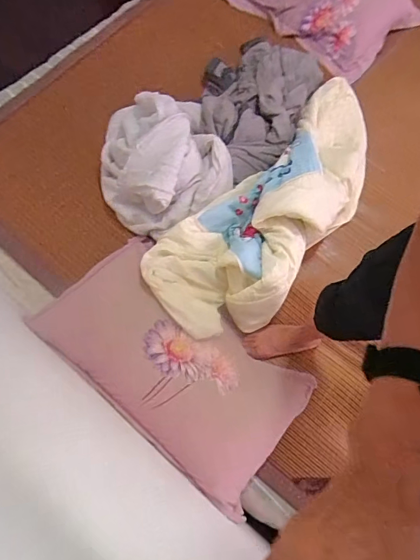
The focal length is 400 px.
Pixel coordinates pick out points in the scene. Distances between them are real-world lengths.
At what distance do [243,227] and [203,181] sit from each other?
183 millimetres

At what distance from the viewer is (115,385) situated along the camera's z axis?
999 mm

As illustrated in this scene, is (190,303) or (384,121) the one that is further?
(384,121)

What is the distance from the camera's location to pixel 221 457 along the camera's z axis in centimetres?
101.8

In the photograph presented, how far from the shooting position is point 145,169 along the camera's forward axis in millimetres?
1132

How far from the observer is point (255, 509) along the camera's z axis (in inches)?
42.35

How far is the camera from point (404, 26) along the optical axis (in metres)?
1.56

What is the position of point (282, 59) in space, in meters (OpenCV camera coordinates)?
(0.255, -0.777, 1.405)

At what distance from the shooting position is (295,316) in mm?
1211

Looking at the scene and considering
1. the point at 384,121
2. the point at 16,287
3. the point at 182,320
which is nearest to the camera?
the point at 182,320

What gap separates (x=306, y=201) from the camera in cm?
113.8

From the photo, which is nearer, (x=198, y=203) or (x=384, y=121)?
(x=198, y=203)

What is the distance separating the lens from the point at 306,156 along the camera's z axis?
117.5 cm

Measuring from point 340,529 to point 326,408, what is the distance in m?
0.97

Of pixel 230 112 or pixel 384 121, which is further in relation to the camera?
pixel 384 121

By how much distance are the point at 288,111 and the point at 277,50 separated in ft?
1.14

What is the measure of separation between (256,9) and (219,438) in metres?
1.52

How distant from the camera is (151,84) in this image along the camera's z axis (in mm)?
1659

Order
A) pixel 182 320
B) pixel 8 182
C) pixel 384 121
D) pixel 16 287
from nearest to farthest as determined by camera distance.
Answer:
pixel 182 320 < pixel 16 287 < pixel 8 182 < pixel 384 121

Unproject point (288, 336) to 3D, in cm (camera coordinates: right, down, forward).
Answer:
(23.6, 16.9, 119.5)

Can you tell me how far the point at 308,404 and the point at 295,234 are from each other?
48.6cm

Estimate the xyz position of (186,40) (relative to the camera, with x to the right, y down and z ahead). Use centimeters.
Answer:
(-9.1, -92.1, 153.7)

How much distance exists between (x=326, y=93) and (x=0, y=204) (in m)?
1.15
